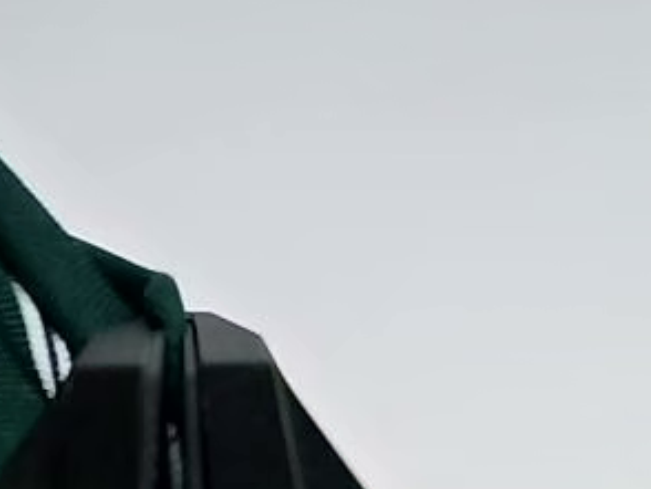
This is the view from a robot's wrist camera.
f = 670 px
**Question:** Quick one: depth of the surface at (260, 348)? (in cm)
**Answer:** 8.0 cm

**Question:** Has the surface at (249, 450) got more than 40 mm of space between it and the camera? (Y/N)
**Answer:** Y

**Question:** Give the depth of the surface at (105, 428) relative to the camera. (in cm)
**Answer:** 6.4 cm

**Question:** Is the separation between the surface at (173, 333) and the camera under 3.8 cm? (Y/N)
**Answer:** N

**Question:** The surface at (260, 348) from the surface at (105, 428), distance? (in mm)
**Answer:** 22 mm

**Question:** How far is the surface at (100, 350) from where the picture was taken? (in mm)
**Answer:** 74 mm

